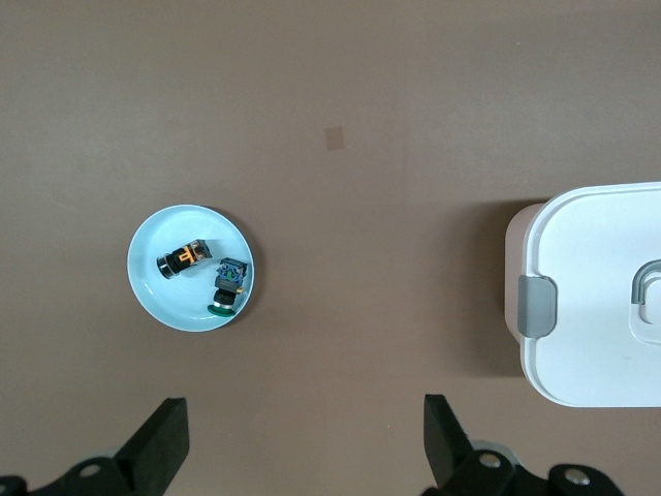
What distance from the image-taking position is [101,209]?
582 mm

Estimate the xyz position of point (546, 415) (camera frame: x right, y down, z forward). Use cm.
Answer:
(31.6, 24.2, 58.9)

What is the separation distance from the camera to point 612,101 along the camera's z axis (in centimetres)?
51.5

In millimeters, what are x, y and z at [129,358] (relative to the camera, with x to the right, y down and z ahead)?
(-317, 164, 618)

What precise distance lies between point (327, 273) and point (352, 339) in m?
0.105

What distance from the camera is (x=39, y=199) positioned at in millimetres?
585

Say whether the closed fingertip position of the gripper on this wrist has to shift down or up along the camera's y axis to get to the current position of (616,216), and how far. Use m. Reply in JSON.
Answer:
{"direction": "up", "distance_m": 0.098}

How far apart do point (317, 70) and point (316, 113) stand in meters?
0.055

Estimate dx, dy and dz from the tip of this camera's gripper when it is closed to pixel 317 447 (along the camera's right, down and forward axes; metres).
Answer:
(-0.015, 0.243, 0.457)

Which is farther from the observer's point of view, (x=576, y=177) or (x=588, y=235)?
(x=576, y=177)

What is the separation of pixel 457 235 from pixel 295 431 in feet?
1.263

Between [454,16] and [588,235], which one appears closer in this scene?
[588,235]

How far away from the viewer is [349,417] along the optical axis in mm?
610

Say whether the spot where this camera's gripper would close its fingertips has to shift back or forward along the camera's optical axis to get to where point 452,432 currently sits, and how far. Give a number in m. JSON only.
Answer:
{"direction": "back", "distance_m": 0.045}

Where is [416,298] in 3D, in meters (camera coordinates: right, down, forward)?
(0.119, 0.065, 0.573)

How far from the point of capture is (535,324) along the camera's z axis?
16.19 inches

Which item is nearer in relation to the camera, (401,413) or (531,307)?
(531,307)

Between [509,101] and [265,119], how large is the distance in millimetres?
325

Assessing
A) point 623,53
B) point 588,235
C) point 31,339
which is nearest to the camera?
point 588,235

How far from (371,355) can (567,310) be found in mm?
277

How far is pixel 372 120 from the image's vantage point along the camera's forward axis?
538 mm

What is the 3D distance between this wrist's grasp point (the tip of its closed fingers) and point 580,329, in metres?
0.362

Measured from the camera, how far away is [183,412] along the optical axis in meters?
0.145

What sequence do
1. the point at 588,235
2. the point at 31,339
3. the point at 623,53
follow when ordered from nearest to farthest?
the point at 588,235 < the point at 623,53 < the point at 31,339

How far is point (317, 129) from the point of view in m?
0.544

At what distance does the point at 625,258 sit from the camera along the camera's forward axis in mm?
396

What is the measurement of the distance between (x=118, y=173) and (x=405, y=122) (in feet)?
1.352
